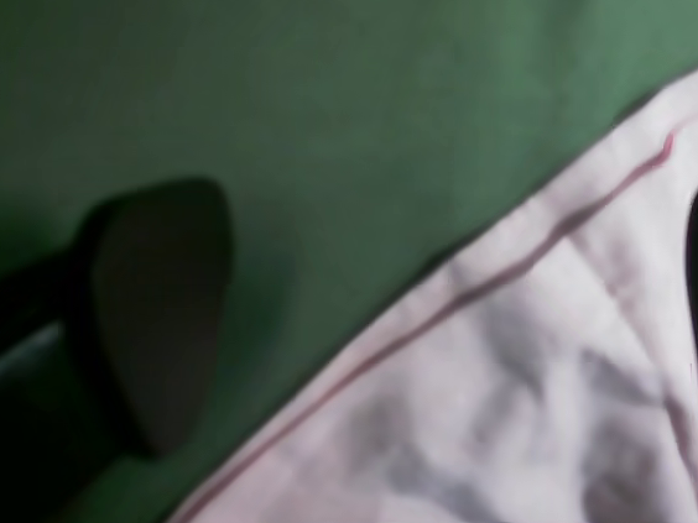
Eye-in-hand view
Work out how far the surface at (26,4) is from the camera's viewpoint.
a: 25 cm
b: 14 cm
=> b
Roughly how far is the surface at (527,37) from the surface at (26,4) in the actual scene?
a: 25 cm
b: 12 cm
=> b
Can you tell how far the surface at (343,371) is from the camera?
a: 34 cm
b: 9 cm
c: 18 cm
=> c
